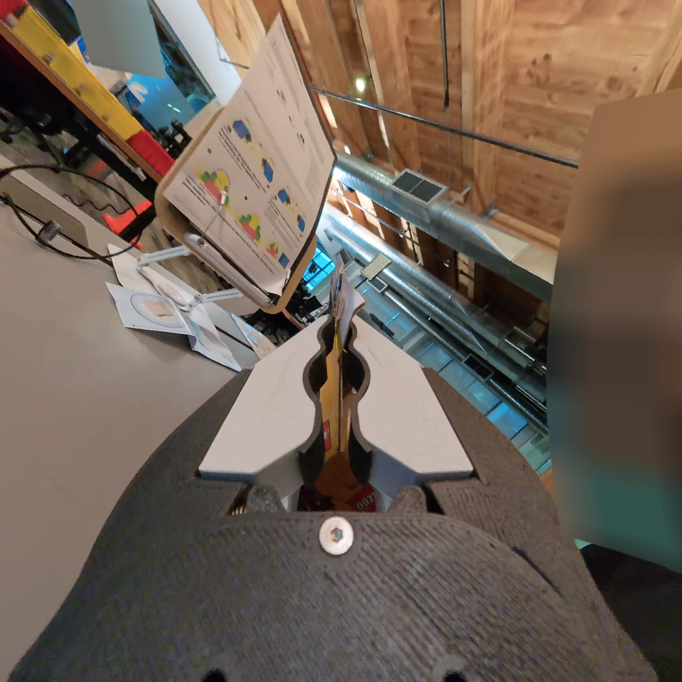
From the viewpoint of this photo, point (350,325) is 0.12 meters away.
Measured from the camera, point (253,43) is 4.93 meters away.
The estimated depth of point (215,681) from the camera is 0.04 meters.
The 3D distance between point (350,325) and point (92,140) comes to 1.93 meters.
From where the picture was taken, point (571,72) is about 2.08 meters away.
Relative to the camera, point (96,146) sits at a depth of 1.36 meters.
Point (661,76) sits 1.53 meters from the camera.
